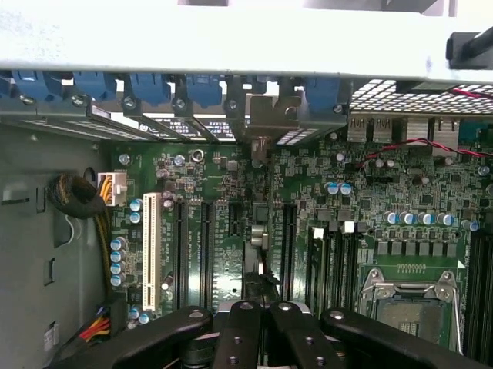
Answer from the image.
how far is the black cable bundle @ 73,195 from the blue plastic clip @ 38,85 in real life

approximately 8.1 cm

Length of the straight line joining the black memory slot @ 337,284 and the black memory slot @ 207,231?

approximately 10.7 cm

